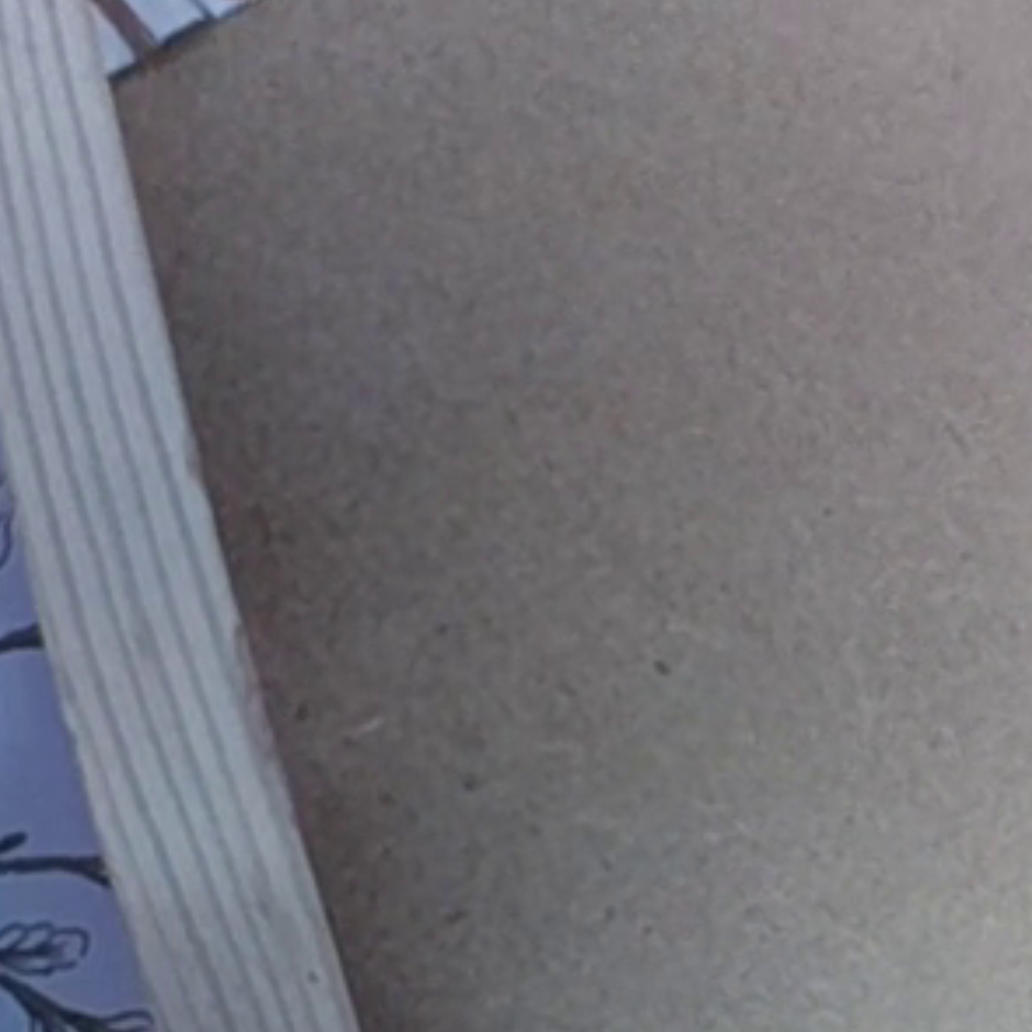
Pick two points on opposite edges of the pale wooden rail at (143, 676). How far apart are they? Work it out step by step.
Actual span ≈ 1.5 cm
Edges: (62, 698), (248, 648)
Apparent span = √((248 - 62)² + (698 - 648)²) = 193 px
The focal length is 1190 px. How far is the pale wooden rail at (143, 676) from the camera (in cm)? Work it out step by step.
Depth = focal length · actual span / apparent span = 1190 · 1.5 / 193 = 9.2 cm
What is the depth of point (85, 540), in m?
0.088
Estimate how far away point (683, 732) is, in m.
0.100
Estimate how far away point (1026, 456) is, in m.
0.106
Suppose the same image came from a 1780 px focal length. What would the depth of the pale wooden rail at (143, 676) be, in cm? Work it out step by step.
Depth = focal length · actual span / apparent span = 1780 · 1.5 / 193 = 13.8 cm
